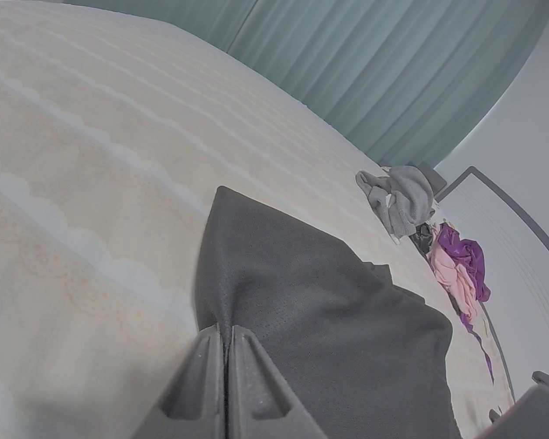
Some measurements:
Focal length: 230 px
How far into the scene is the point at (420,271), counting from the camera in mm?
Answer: It's roughly 438 millimetres from the lens.
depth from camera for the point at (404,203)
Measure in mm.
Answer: The point at (404,203) sits about 437 millimetres away.
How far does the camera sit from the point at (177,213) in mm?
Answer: Somewhere near 136 millimetres.
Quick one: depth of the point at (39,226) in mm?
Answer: That's 70 millimetres.
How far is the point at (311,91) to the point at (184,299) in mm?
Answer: It comes to 1579 millimetres.
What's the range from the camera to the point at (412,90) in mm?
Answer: 1316 millimetres, roughly.
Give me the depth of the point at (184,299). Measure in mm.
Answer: Close to 103 millimetres.
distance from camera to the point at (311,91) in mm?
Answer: 1381 millimetres or so.
